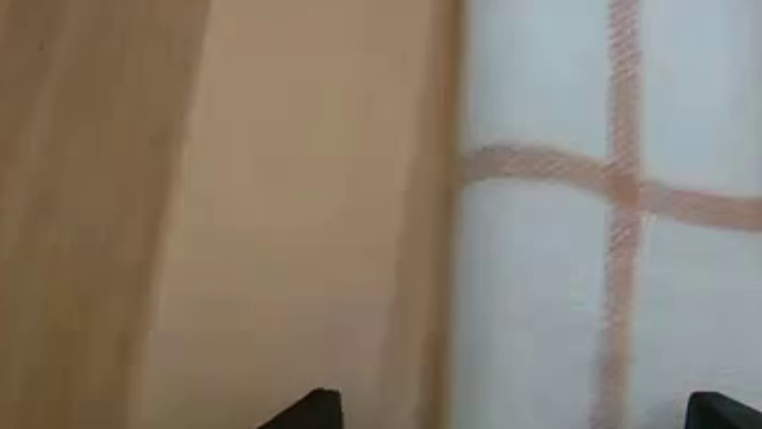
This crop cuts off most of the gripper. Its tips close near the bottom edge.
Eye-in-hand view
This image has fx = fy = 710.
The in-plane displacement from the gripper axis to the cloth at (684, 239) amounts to 2.9 centimeters right and 2.3 centimeters up.
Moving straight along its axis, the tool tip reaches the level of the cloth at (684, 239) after 2.4 centimeters.
